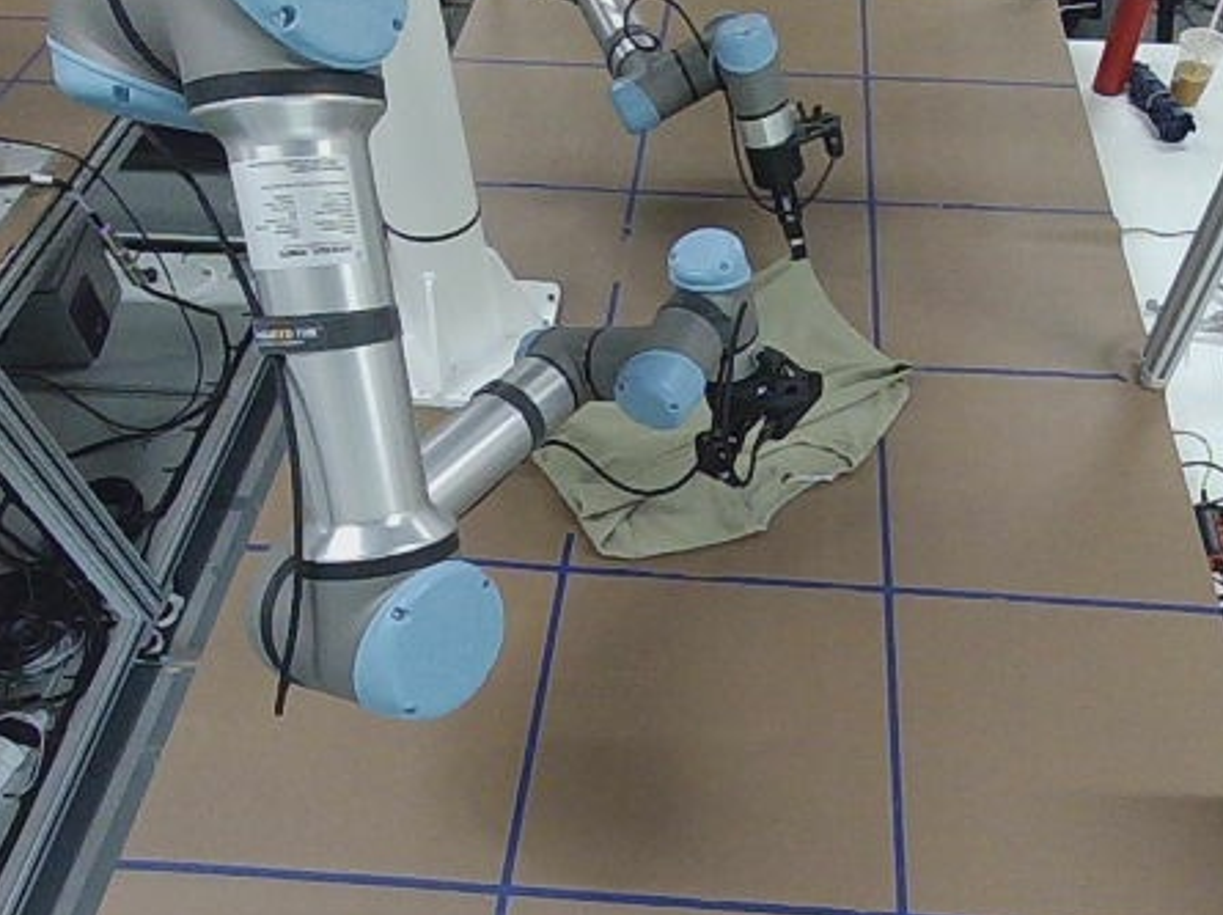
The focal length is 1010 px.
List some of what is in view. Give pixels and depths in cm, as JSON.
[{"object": "red water bottle", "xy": [1128, 31], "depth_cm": 197.4}, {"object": "folded dark blue umbrella", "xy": [1147, 92], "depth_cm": 203.2}, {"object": "paper coffee cup", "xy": [1202, 50], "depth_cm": 201.0}]
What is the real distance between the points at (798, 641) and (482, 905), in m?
0.46
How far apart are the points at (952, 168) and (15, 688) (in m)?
2.00
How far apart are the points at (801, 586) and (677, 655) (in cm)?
17.9
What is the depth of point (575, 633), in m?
1.20
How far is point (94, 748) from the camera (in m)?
1.93
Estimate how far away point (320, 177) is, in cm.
61.0
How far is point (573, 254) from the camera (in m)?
1.62
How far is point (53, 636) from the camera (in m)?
2.00
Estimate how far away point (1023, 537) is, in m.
1.29
